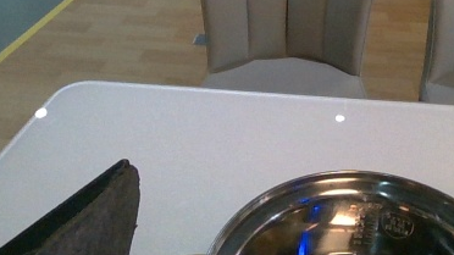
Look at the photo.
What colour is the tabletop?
The tabletop is white.
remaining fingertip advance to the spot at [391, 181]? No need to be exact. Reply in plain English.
Still 24 centimeters.
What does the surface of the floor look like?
The floor has a wood-plank pattern in light brown tones.
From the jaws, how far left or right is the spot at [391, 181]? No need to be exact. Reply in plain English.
Approximately 8 centimeters right.
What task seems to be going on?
Possibly reaching for the round shiny object
